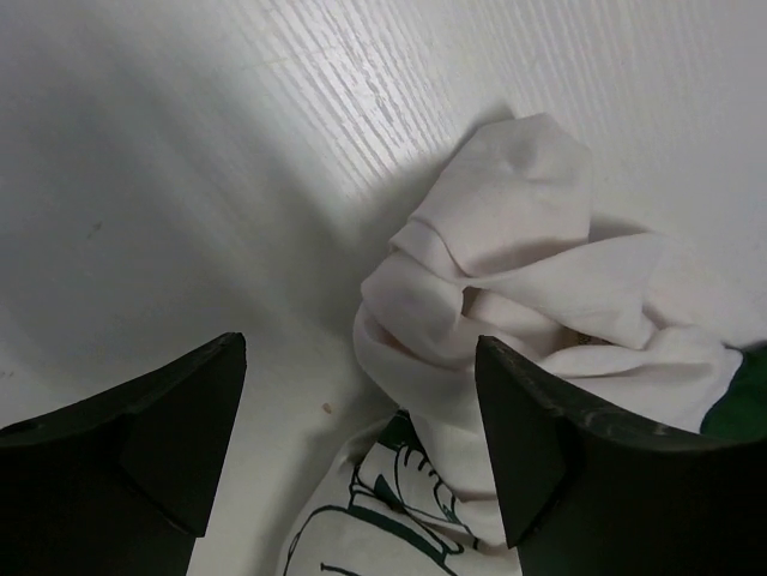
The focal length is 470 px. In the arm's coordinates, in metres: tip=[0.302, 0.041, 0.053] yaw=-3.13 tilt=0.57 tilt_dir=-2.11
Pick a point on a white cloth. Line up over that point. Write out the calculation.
White cloth: at (621, 317)
Going straight down, the gripper lands at: (346, 327)
Gap right in the picture ≈ 0.105 m
Gap up in the picture ≈ -0.005 m (as if seen from straight overhead; perspective puts the point's pixel above the landing spot)
Picture right, in the arm's axes = (cos(yaw), sin(yaw)) = (cos(-3.13), sin(-3.13)) = (-1.000, -0.012)
Picture up, in the arm's axes = (-sin(yaw), cos(yaw)) = (0.012, -1.000)
Move = gap right · picture right + gap up · picture up = 0.105 · (-1.000, -0.012) + (-0.005) · (0.012, -1.000) = (-0.105, 0.004) m
Goal = tip + move = (0.302, 0.041) + (-0.105, 0.004) = (0.197, 0.045) m
Distance to move = √((-0.105)² + 0.004²) = 0.105 m
Lined up to begin with (within 0.02 m)? 0.105 ≥ 0.02, so no
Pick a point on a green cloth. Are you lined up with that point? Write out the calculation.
Green cloth: at (736, 417)
Going straight down, the gripper lands at: (346, 327)
Gap right in the picture ≈ 0.236 m
Gap up in the picture ≈ -0.100 m
Picture right, in the arm's axes = (cos(yaw), sin(yaw)) = (cos(-3.13), sin(-3.13)) = (-1.000, -0.012)
Picture up, in the arm's axes = (-sin(yaw), cos(yaw)) = (0.012, -1.000)
Move = gap right · picture right + gap up · picture up = 0.236 · (-1.000, -0.012) + (-0.100) · (0.012, -1.000) = (-0.237, 0.097) m
Goal = tip + move = (0.302, 0.041) + (-0.237, 0.097) = (0.065, 0.138) m
Distance to move = √((-0.237)² + 0.097²) = 0.256 m
Lined up (within 0.02 m)? 0.256 ≥ 0.02, so no
